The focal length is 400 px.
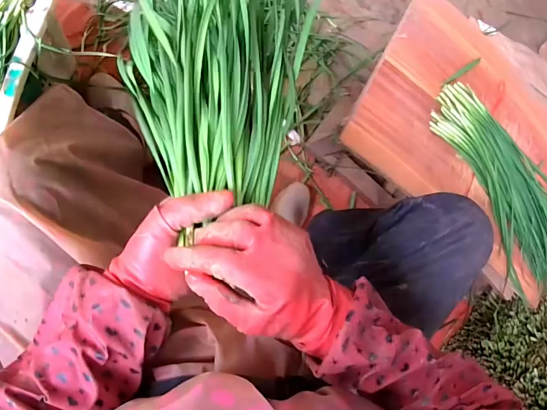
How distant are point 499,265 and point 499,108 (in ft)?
0.96

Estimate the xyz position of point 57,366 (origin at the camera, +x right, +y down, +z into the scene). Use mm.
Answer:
(-178, 131, 276)

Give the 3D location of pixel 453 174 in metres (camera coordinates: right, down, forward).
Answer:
(0.303, -0.058, 0.624)

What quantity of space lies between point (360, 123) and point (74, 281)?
0.44 metres

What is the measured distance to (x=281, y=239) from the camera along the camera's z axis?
0.29 meters

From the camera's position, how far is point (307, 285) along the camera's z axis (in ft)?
0.96

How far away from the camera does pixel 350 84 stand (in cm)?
87.6

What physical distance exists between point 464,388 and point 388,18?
0.92 m

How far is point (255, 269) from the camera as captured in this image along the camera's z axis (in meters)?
0.27

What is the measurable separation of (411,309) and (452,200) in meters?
0.16

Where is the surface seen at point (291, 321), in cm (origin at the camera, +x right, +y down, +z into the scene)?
(1.4, 8.6, 28.8)

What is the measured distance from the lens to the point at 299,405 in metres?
0.26

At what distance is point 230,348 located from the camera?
0.34 m

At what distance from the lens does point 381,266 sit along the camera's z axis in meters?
0.48

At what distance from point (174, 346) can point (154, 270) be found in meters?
0.09

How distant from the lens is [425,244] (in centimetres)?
47.5

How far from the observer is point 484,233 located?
0.47m
